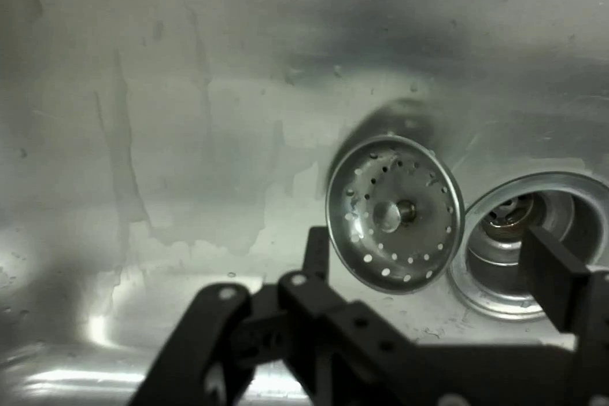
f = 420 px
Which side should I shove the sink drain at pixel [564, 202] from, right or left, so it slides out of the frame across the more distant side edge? Right.
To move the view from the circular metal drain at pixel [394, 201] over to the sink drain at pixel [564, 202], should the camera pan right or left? Right.
